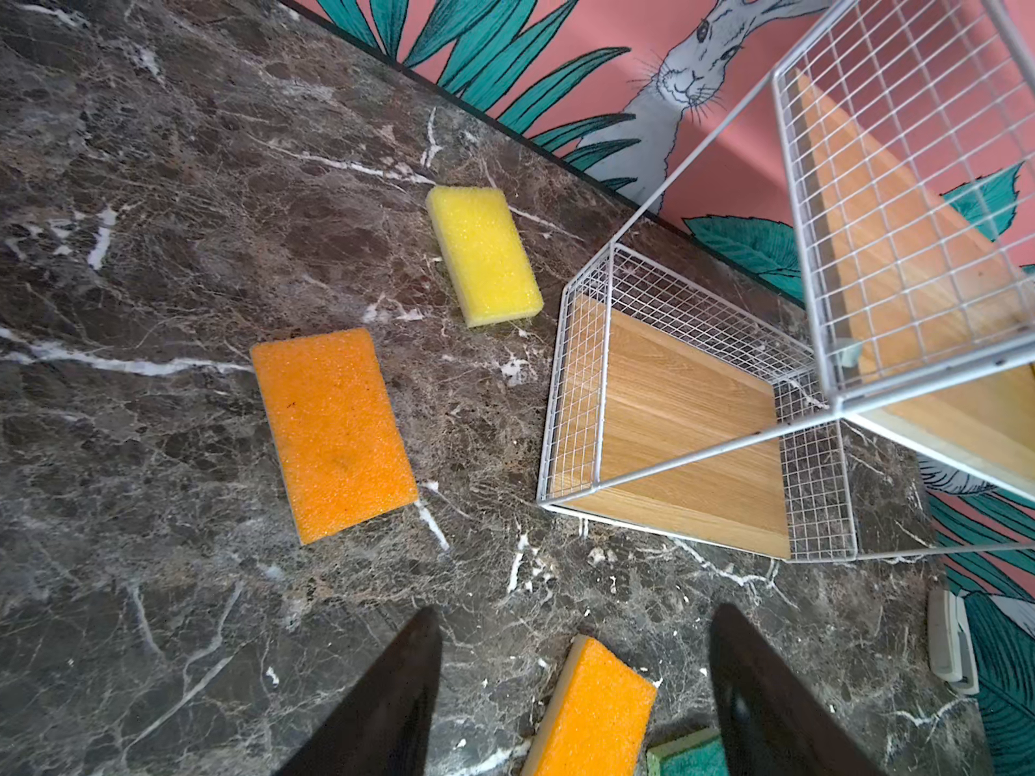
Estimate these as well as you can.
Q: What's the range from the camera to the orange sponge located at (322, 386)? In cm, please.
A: That's 27.7 centimetres.
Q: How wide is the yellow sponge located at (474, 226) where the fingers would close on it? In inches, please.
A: Looks like 2.7 inches.
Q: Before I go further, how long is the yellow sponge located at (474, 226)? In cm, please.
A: 11.7 centimetres end to end.
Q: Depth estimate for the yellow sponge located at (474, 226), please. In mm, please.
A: Roughly 377 millimetres.
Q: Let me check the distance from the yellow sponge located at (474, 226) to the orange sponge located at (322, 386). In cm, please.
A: I get 17.7 centimetres.
